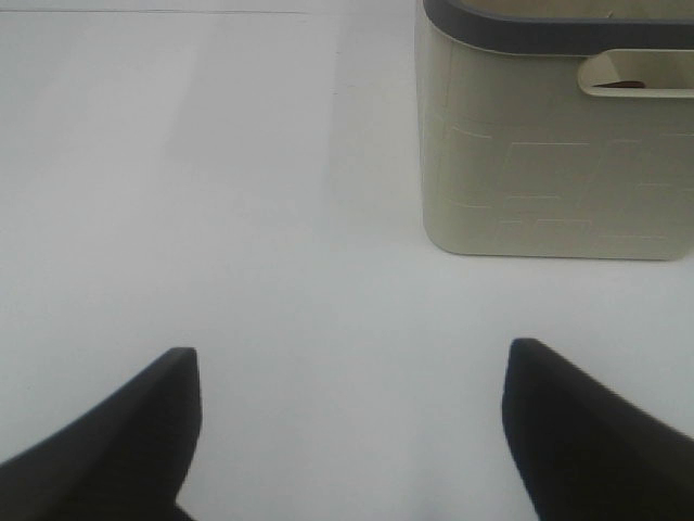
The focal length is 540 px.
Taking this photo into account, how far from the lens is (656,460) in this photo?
0.073 metres

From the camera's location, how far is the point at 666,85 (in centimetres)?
32.1

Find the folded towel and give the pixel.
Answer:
[626,84]

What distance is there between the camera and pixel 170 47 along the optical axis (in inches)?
25.10

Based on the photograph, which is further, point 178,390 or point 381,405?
point 381,405

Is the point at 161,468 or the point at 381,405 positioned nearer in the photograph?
the point at 161,468

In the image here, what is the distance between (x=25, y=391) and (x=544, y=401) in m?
0.374

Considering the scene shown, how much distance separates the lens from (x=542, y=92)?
297 mm

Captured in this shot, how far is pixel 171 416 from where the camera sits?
0.332ft

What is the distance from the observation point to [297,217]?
1.522 ft

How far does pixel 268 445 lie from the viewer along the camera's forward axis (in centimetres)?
34.1

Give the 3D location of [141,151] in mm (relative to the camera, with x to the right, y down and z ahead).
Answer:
(-197, -87, 522)

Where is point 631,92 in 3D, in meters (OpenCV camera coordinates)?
(0.152, -0.080, 0.294)

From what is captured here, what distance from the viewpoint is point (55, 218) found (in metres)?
0.468

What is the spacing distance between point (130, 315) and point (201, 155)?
17.8cm

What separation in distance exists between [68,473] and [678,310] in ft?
1.401

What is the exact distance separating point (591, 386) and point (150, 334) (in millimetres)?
353

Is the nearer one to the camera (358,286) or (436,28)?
(436,28)
